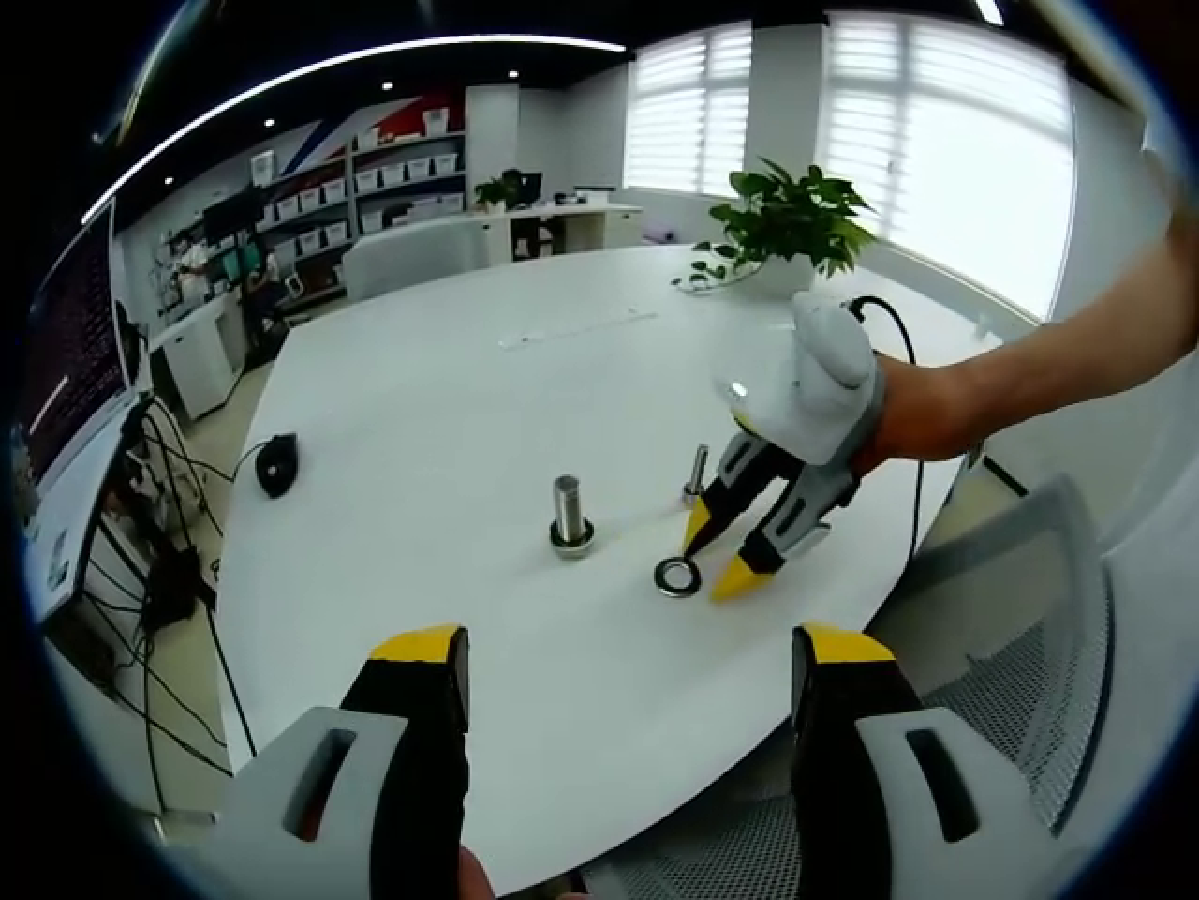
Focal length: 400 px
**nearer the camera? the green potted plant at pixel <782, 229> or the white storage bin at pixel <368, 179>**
the green potted plant

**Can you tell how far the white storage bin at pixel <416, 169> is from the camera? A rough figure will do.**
2923 mm

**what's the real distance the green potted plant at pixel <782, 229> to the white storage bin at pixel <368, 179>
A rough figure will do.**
4221 mm

